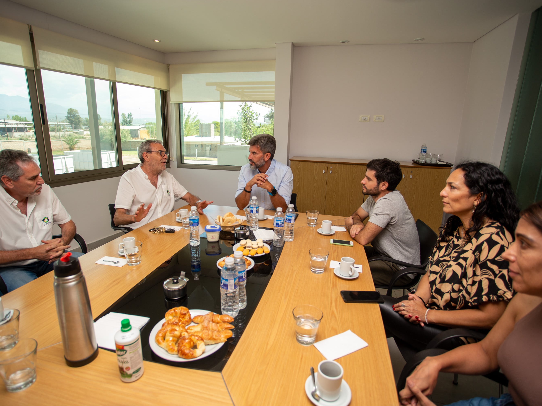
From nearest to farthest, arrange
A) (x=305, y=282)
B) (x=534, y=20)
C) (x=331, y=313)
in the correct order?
(x=331, y=313), (x=305, y=282), (x=534, y=20)

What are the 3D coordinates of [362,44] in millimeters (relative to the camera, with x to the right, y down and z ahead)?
(1392, -2416, 4338)

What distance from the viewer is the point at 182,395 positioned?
0.84 meters

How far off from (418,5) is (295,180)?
2.55m

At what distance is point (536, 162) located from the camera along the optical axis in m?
2.78

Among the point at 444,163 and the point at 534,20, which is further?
the point at 444,163

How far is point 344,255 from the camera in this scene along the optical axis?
188 cm

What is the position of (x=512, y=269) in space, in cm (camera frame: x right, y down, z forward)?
(85, 24, 102)

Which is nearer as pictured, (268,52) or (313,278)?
(313,278)

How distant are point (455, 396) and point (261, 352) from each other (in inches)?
60.7

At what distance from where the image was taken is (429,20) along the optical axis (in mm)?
3350

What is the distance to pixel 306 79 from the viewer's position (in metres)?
4.64

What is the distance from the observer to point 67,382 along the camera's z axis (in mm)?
868

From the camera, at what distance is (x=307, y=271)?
64.4 inches

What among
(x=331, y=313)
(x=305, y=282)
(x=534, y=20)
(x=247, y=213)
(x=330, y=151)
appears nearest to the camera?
(x=331, y=313)

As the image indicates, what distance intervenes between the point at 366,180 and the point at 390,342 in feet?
4.32

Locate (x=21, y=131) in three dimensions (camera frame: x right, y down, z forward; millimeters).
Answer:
(-2818, -810, 3127)

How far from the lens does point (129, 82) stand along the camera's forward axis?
4.34 metres

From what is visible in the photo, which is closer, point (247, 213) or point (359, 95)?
point (247, 213)

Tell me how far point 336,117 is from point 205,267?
3.81 metres

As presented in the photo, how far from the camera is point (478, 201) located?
1512 millimetres

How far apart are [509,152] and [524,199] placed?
0.65 meters

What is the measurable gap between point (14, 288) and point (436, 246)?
2706 mm
